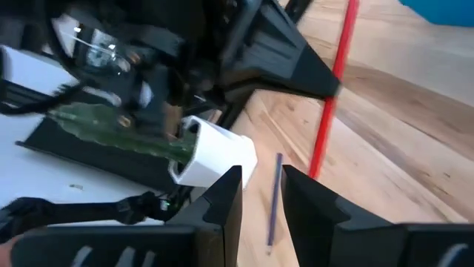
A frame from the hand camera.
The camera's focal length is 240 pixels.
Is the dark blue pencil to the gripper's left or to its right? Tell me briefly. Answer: Confirmed: right.
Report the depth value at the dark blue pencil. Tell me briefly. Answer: It's 0.460 metres away.
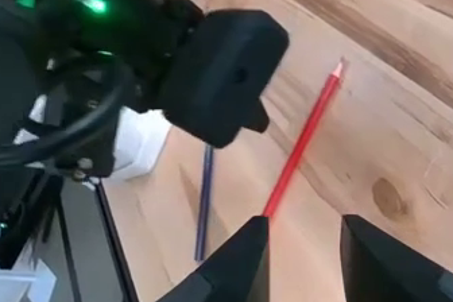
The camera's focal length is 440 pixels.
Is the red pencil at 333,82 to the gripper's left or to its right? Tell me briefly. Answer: Confirmed: right.
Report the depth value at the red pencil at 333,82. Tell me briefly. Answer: It's 0.328 metres away.
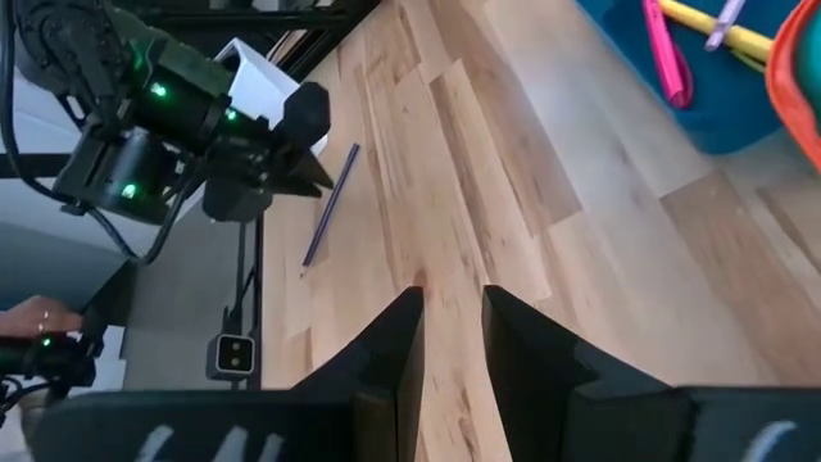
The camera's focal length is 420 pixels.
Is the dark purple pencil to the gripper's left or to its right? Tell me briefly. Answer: Confirmed: left.
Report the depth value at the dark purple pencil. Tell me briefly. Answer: It's 0.519 metres away.
